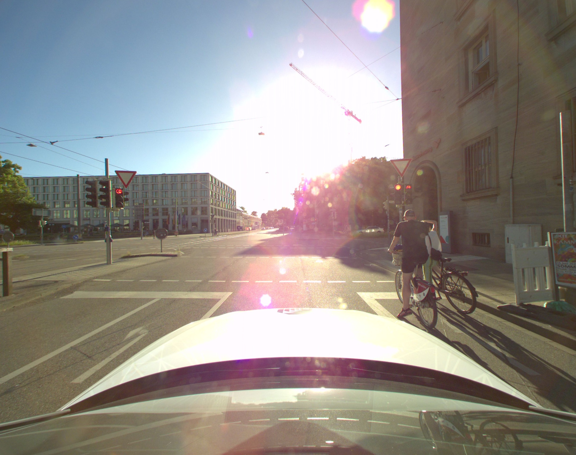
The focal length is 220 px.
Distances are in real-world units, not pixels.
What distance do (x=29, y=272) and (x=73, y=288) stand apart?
5039 mm

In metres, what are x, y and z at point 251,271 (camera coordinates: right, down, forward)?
(-1.44, 1.59, 7.68)

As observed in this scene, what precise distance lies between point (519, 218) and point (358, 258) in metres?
5.85

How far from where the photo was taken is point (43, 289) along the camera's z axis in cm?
532

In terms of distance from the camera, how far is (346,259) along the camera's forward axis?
1040 cm

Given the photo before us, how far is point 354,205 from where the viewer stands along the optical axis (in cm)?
4224

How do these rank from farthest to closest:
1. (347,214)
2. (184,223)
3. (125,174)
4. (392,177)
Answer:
(184,223)
(347,214)
(392,177)
(125,174)

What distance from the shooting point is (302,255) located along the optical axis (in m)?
12.0

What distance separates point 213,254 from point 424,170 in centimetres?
1339

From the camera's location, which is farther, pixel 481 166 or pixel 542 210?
pixel 481 166

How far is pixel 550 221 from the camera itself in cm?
627

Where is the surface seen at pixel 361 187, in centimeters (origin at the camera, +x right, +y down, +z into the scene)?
(1434, -788, 4435)

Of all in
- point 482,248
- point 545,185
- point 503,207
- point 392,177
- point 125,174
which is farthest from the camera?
point 392,177

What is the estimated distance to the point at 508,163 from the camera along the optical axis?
7456 millimetres

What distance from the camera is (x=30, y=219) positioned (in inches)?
1463

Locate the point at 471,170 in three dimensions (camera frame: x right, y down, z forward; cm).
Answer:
(756, -233, 907)

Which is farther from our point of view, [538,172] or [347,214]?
[347,214]

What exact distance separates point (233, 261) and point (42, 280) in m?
5.89

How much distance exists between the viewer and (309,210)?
50.4 m

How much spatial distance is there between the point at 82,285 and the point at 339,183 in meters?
41.6

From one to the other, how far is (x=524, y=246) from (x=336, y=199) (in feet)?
130

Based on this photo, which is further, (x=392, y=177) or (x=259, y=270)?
(x=392, y=177)

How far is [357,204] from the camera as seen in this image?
44.5 metres
